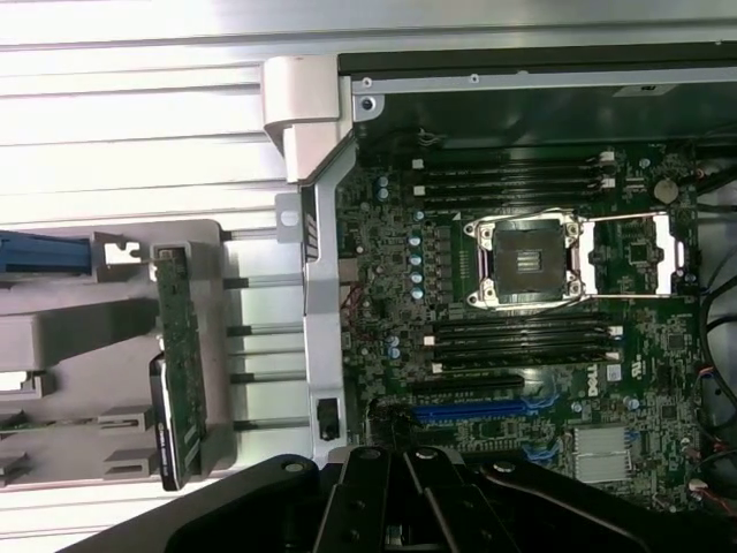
| range to the socket seen at (526, 263) | 36.1 cm |
| the gpu seen at (177, 357)-the motherboard seen at (379, 207) closer to camera | The gpu |
| real distance the gpu seen at (177, 357) to the socket seen at (526, 263) | 27.0 cm |
| camera range to the point at (99, 17) | 36.7 cm |
| the point at (55, 157) distance to camera | 37.0 cm |
| the point at (394, 59) distance to camera | 20.7 cm |
| 3D distance between the motherboard seen at (379, 207) and the point at (99, 17) | 27.8 cm |
| more remote of the point at (285, 395) and the point at (537, 494) | The point at (285, 395) |
